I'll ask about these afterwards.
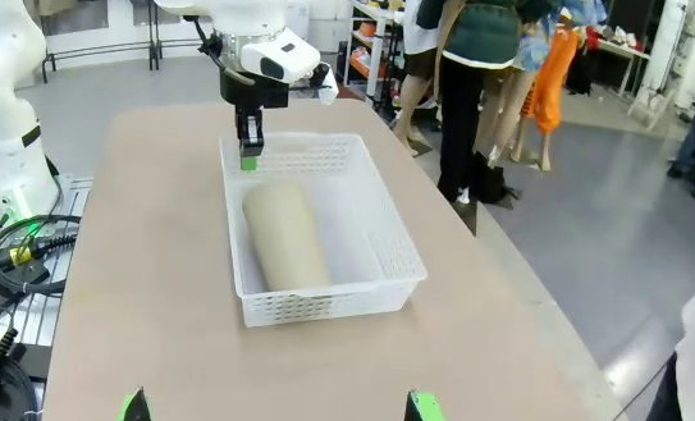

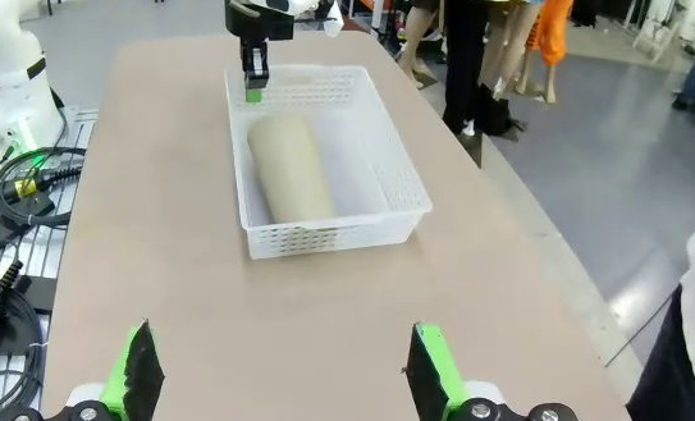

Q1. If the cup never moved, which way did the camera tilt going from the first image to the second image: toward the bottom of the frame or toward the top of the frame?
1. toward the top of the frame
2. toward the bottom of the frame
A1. 2

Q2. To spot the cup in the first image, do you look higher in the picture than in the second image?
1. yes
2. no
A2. 2

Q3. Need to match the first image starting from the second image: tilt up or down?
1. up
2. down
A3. 1

